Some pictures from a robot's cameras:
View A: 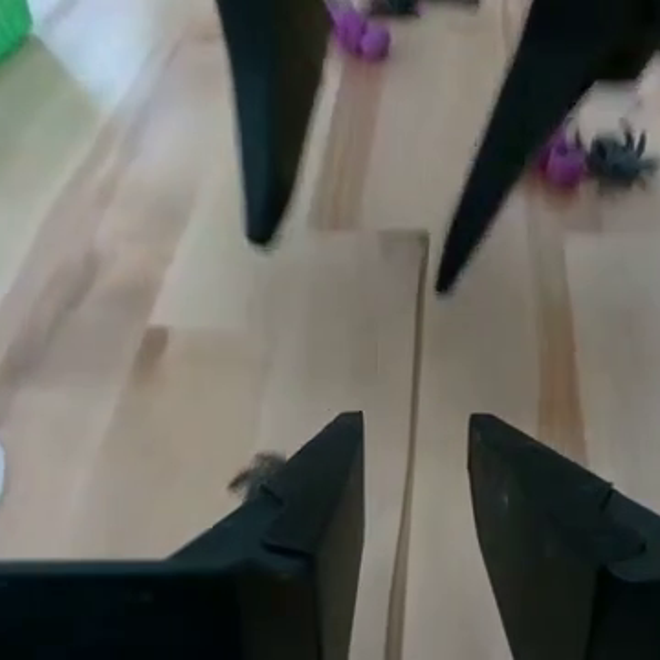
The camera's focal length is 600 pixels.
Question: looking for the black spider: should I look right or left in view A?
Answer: right

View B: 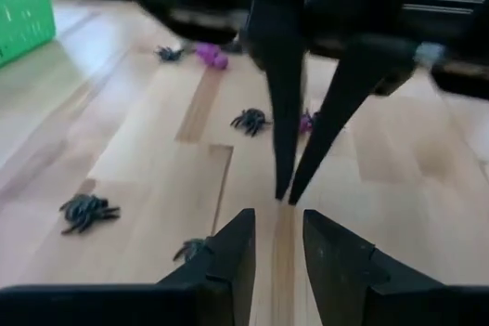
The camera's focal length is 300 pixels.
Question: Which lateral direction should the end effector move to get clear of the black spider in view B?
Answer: right

